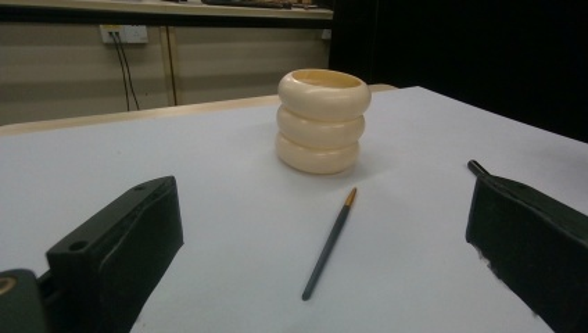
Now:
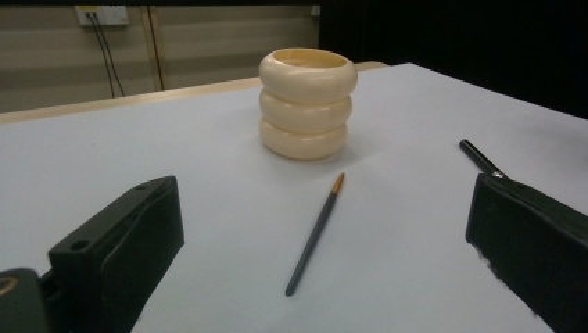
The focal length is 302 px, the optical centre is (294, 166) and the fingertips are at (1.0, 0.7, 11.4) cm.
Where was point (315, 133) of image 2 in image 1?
[329, 149]
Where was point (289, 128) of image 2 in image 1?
[304, 143]
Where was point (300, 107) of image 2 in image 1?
[315, 123]
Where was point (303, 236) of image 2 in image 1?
[317, 245]
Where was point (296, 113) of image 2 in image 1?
[311, 129]
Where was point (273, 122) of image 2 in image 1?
[289, 137]
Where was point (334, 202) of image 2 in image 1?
[347, 213]
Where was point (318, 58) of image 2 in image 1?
[333, 79]
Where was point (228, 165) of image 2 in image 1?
[243, 177]
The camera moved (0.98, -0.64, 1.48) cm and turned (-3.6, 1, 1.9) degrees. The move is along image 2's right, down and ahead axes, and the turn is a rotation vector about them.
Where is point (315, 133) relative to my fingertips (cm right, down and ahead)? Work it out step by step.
Match in image 1: (329, 149)
Lens distortion: small
Without the rotation = (329, 149) rotated by (3.6, -1, -1.9) degrees = (323, 129)
Disparity in x = 323 − 315 = 8 px, too small to triangulate
Estimated depth ≈ 30.9 cm
Right of the camera = (x − centre x) × depth / focal length = (315 − 294) × 30.9 / 302 = 2.1 cm
Down from the camera = (y − centre y) × depth / focal length = (133 − 166) × 30.9 / 302 = -3.4 cm
Offset = (right, down, depth) − fingertips = (2.1, -3.4, 30.9) − (1.0, 0.7, 11.4) = (1.1, -4.1, 19.5) cm
Between the fingers? no
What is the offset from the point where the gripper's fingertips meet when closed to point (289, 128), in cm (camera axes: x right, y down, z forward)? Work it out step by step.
Match in image 1: (304, 143)
Lens distortion: small
Without the rotation = (304, 143) rotated by (3.6, -1, -1.9) degrees = (298, 124)
Disparity in x = 298 − 289 = 9 px, too small to triangulate
Estimated depth ≈ 30.6 cm
Right of the camera = (x − centre x) × depth / focal length = (289 − 294) × 30.6 / 302 = -0.5 cm
Down from the camera = (y − centre y) × depth / focal length = (128 − 166) × 30.6 / 302 = -3.9 cm
Offset = (right, down, depth) − fingertips = (-0.5, -3.9, 30.6) − (1.0, 0.7, 11.4) = (-1.5, -4.6, 19.2) cm
Between the fingers? no
